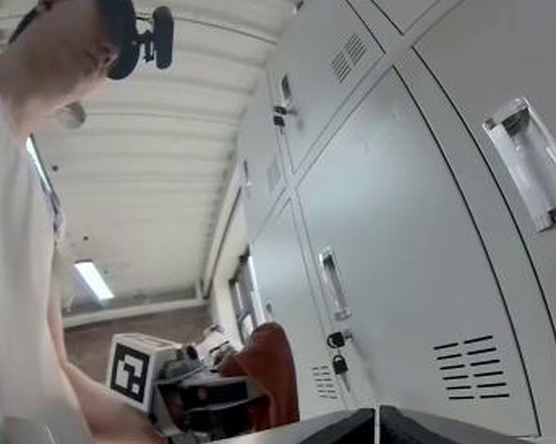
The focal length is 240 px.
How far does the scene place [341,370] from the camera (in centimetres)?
26.9

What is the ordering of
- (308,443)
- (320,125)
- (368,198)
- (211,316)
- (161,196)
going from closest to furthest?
1. (308,443)
2. (368,198)
3. (320,125)
4. (161,196)
5. (211,316)

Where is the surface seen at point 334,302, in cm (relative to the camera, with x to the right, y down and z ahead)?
(7.8, 11.5, 33.7)

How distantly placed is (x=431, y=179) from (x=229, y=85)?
204.3 cm

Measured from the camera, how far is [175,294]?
4.232 m

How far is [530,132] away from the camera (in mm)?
123

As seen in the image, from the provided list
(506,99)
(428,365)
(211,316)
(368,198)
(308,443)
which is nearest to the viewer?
(308,443)

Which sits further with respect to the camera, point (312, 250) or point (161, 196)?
point (161, 196)

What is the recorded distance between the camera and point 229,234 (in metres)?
3.140

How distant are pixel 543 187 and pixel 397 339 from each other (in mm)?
206

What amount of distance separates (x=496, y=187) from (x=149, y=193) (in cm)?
289.8

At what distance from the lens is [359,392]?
0.272 metres

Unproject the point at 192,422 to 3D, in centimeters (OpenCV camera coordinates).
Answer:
(-10.7, 19.6, 21.2)

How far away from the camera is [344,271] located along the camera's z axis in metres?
0.320

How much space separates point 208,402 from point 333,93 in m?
0.445

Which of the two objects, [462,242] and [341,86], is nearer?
[462,242]

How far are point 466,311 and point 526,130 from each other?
16.0 centimetres

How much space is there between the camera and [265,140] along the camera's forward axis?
2.157 feet

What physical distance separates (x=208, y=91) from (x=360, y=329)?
6.846 feet

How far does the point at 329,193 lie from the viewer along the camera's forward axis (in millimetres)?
365

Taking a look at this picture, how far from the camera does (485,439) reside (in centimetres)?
3.9

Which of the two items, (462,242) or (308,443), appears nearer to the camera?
(308,443)

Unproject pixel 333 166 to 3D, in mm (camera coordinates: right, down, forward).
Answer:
(77, -84, 363)
